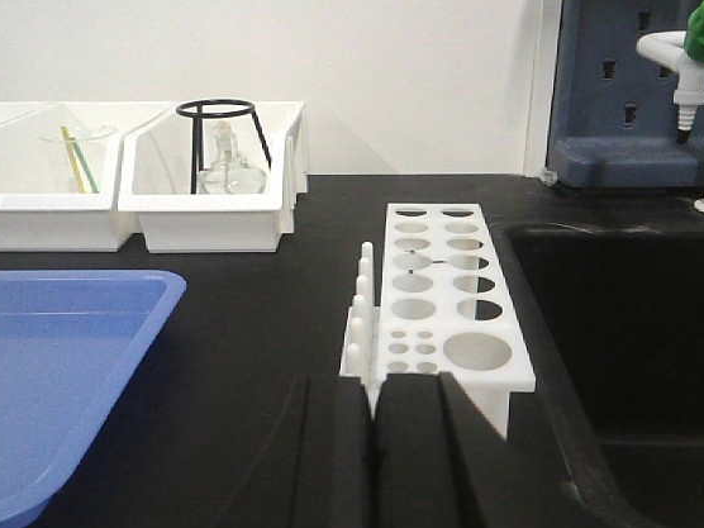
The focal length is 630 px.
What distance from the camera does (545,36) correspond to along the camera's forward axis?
30.80 inches

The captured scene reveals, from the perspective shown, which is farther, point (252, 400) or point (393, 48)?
point (393, 48)

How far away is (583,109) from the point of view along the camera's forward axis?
797mm

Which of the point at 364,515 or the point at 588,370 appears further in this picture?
the point at 588,370

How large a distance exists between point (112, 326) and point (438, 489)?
46.5 centimetres

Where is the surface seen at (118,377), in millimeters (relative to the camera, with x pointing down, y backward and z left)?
(69, -389, 142)

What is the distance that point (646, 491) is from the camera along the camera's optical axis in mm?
698

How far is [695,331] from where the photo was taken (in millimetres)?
699

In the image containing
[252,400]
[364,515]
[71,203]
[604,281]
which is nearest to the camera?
[364,515]

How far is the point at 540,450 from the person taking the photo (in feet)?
1.201

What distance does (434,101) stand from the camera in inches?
32.87

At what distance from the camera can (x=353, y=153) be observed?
872 mm

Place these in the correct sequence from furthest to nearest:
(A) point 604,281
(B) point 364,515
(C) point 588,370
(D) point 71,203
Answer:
(C) point 588,370 → (A) point 604,281 → (D) point 71,203 → (B) point 364,515

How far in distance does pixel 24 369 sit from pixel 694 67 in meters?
0.560

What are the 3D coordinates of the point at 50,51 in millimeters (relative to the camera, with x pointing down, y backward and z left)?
(-279, -833, 394)

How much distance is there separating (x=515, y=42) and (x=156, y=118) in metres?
0.455

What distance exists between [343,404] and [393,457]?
0.55 inches

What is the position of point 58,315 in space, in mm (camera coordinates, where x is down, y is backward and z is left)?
(42, -521, 238)

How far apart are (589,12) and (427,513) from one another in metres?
0.797

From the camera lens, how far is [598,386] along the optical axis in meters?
0.739

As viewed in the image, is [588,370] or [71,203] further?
[588,370]

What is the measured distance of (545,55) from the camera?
0.792 m

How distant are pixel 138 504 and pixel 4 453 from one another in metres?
0.097
